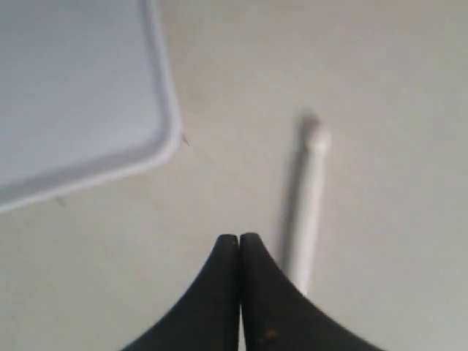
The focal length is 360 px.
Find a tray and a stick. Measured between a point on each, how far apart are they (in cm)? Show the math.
Tray: pixel (88, 110), depth ~ 26.6 cm
Stick: pixel (309, 205), depth ~ 23.2 cm
Offset across the image ~ 16.8 cm
Depth offset = 26.6 - 23.2 = 3.4 cm
Straight-line distance = sqrt(offset across the image**2 + depth offset**2) = sqrt(16.8**2 + 3.4**2) = 17.1 cm
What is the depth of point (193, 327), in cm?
6.8
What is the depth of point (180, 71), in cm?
25.5
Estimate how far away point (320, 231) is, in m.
0.23
